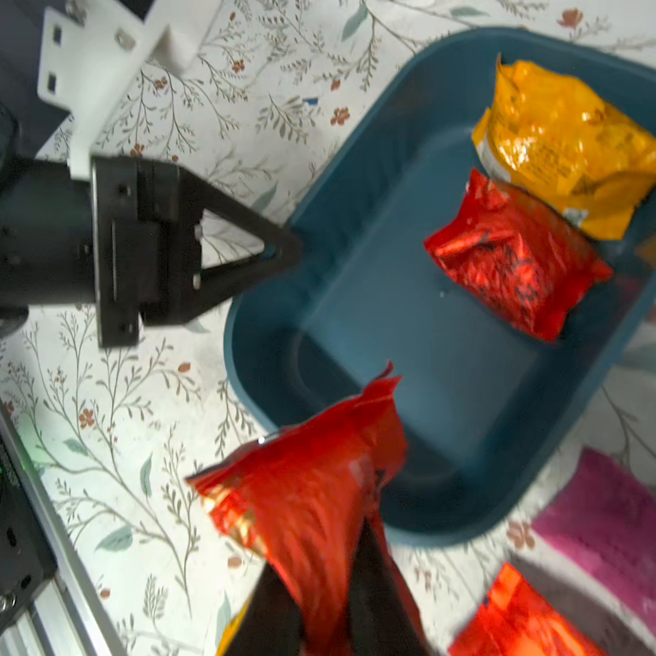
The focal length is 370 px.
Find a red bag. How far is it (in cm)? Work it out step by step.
Location: (510, 251)
Edge pixels: (459, 211), (578, 302)
Size in pixels = √((578 − 459)² + (302 − 211)²) = 150 px
Real size ≈ 7.9 cm
Depth = focal length × real size / size in pixels = 370 × 7.9 / 150 = 19.5 cm
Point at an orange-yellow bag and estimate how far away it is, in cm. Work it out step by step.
Location: (554, 142)
Edge pixels: (493, 102), (645, 195)
Size in pixels = √((645 − 493)² + (195 − 102)²) = 178 px
Real size ≈ 9.4 cm
Depth = focal length × real size / size in pixels = 370 × 9.4 / 178 = 19.5 cm
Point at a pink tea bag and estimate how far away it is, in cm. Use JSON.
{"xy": [605, 522], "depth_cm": 17.3}
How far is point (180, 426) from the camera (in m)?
0.277
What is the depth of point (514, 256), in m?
0.199
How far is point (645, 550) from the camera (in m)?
0.158
